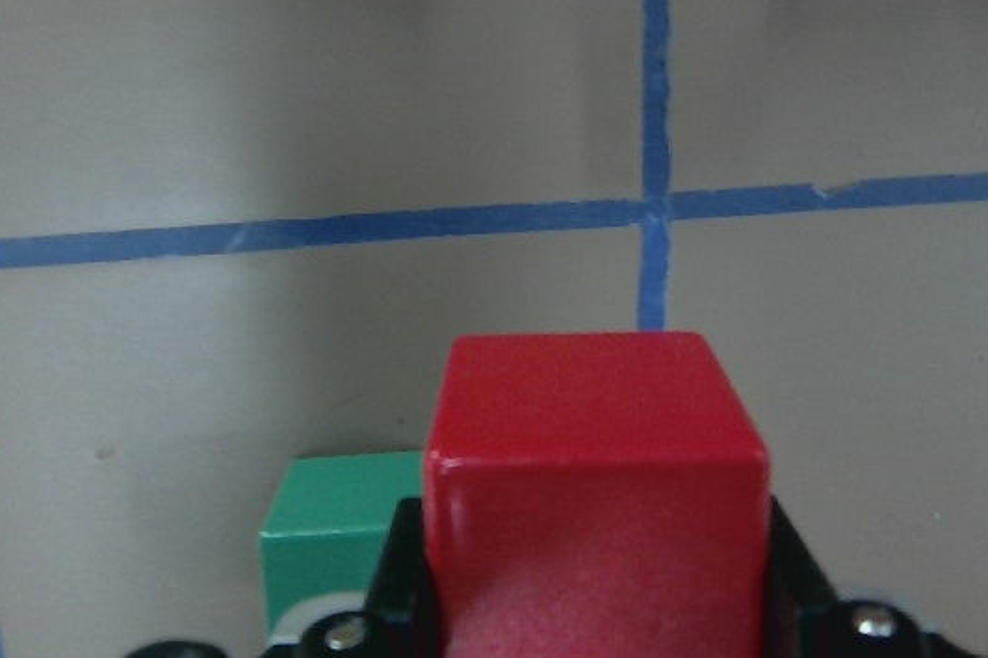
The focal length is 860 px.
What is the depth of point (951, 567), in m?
0.327
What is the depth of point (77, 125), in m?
0.269
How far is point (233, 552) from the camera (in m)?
0.304
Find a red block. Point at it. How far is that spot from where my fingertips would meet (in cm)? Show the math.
Where the fingertips would meet: at (582, 543), depth ≈ 16.0 cm
Red block: at (598, 491), depth ≈ 12.8 cm
Forward = object depth - fingertip depth = 12.8 - 16.0 = -3.2 cm
Right of the fingertips ≈ 0.0 cm
Down from the fingertips ≈ -1.9 cm
Total distance = √(forward² + right² + down²) = √((-3.2)² + 0.0² + (-1.9)²) = 3.7 cm
